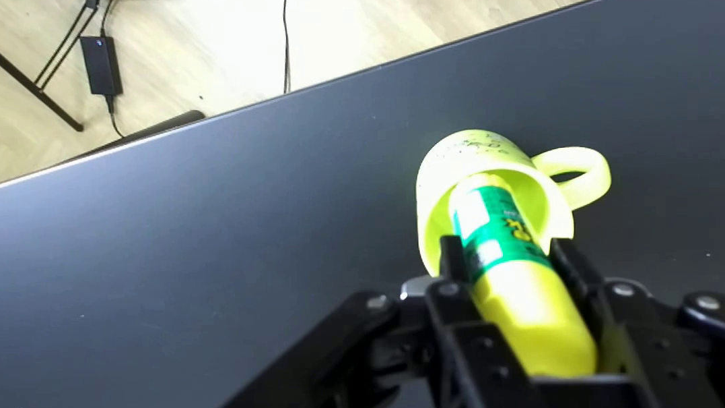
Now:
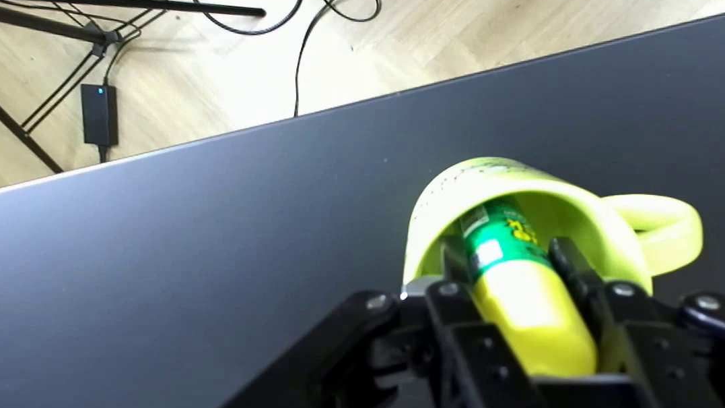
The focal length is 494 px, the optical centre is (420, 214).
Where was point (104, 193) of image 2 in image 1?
[169, 156]
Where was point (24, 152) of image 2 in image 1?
[36, 105]
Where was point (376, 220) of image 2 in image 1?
[371, 164]
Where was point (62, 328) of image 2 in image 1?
[149, 256]
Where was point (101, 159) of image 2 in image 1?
[109, 109]
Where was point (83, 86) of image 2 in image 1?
[82, 39]
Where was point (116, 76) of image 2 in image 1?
[111, 26]
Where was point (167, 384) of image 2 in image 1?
[230, 291]
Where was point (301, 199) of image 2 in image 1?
[315, 152]
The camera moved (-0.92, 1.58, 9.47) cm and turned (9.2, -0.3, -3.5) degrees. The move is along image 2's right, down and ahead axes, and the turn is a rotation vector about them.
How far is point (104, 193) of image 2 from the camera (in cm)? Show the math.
In image 1: (169, 156)
Lens distortion: small
Without the rotation = (169, 156) rotated by (-9.2, 0.3, 3.5) degrees = (176, 221)
Disparity in x = 176 − 104 = 72 px
Pixels from centre = 176 − 420 = -244 px
Depth = (focal length × move right − pixels from centre × move ahead) ÷ disparity = (494 × (-0.92) − (-244) × 9.47) ÷ 72 = (-454.48 − (-2310.68)) ÷ 72 = 1856.2 ÷ 72 = 25.8 cm
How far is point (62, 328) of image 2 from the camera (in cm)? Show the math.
In image 1: (149, 256)
Lens distortion: small
Without the rotation = (149, 256) rotated by (-9.2, 0.3, 3.5) degrees = (141, 320)
Disparity in x = 141 − 62 = 79 px
Pixels from centre = 141 − 420 = -279 px
Depth = (focal length × move right − pixels from centre × move ahead) ÷ disparity = (494 × (-0.92) − (-279) × 9.47) ÷ 79 = (-454.48 − (-2642.13)) ÷ 79 = 2187.65 ÷ 79 = 27.7 cm
